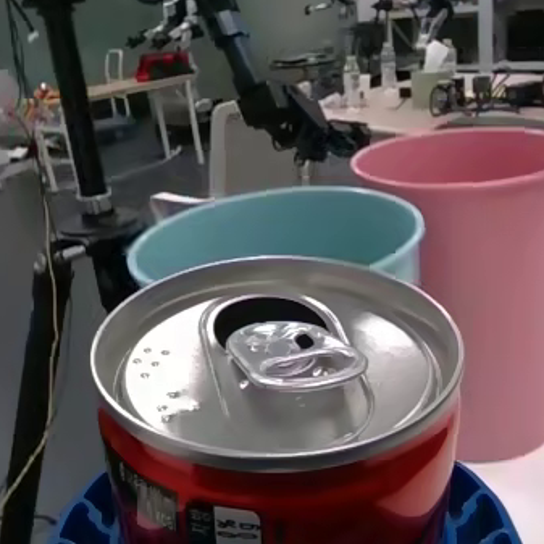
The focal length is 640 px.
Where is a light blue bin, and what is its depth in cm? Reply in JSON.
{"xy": [331, 223], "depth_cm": 41.8}
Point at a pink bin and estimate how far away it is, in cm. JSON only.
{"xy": [501, 226], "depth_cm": 39.9}
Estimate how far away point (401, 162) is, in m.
0.528
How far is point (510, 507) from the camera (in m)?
0.435
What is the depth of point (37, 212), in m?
4.823
